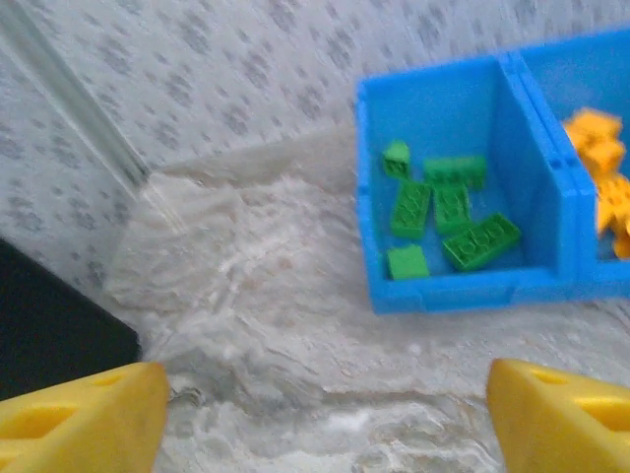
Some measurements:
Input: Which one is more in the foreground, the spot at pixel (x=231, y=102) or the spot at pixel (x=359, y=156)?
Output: The nearer one is the spot at pixel (x=359, y=156).
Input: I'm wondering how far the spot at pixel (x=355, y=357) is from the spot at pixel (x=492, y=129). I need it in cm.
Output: Close to 28.0 cm.
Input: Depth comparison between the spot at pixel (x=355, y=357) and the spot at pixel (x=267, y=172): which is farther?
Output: The spot at pixel (x=267, y=172) is deeper.
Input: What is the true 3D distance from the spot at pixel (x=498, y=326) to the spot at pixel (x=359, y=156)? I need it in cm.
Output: About 18.9 cm apart.
